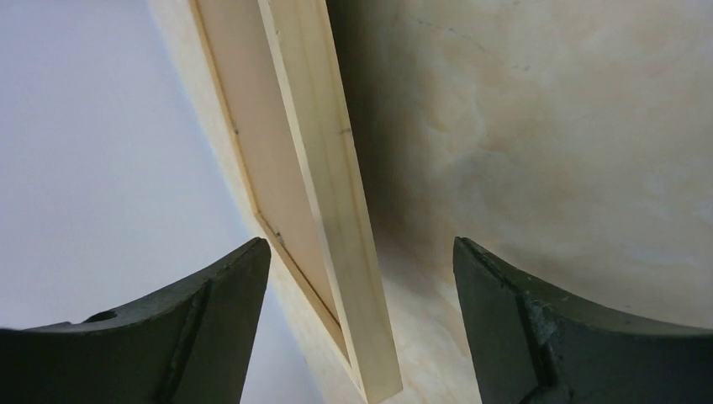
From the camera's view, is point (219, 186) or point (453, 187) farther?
point (219, 186)

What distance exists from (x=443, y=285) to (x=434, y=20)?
139 millimetres

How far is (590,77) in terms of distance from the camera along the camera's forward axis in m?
0.110

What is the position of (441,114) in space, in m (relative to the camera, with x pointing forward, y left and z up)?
(0.167, -0.036, 0.040)

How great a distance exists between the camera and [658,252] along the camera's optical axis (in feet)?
0.364

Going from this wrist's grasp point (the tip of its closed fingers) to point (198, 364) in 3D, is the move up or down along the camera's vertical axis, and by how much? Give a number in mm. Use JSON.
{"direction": "down", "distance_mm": 20}

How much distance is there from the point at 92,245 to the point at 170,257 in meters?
0.114

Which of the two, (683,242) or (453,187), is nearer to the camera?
(683,242)

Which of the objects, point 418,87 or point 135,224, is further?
point 135,224

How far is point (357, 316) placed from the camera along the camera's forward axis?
163mm

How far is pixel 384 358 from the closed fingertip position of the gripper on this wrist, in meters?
0.062

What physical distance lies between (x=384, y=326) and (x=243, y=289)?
77 mm

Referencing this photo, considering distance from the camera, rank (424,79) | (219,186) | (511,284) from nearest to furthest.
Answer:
1. (511,284)
2. (424,79)
3. (219,186)

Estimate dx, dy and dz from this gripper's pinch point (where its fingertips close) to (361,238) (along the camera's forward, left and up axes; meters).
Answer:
(0.005, 0.001, 0.004)

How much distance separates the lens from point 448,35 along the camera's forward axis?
148 millimetres

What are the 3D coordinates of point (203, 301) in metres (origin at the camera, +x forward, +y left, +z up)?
(0.089, 0.039, -0.025)

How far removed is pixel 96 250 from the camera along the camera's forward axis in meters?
0.568

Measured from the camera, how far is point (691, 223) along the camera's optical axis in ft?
0.334

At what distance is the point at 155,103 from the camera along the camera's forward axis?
2.204 feet

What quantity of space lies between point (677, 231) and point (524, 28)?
0.079 m

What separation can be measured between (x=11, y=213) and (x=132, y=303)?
65.8cm

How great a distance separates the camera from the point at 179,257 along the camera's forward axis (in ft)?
2.003

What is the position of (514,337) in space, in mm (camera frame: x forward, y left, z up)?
(93, -39, -35)

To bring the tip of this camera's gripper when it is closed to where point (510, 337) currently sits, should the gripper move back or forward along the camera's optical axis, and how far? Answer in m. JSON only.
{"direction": "back", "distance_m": 0.054}

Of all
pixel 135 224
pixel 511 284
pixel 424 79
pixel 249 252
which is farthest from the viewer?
pixel 135 224

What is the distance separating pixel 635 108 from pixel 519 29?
0.045 metres

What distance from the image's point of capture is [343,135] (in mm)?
142
